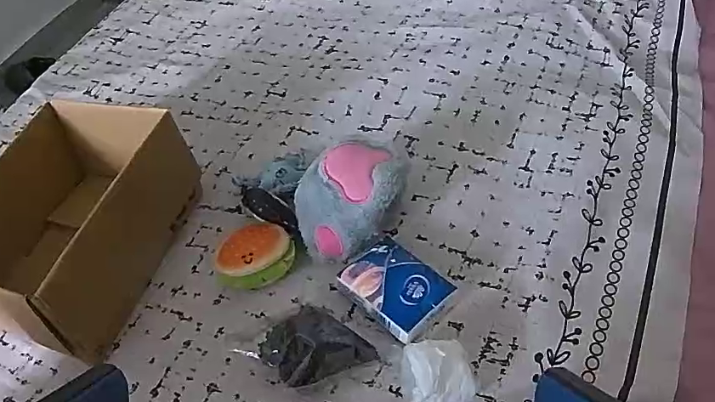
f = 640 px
From the camera's view, would pushing the orange-and-green burger plush on its right side make it slide toward the blue tissue pack?
Options: yes | no
no
If the image is cropped to the columns between its left edge and the blue tissue pack's center, is the orange-and-green burger plush's center inside the crop?
Options: no | yes
yes
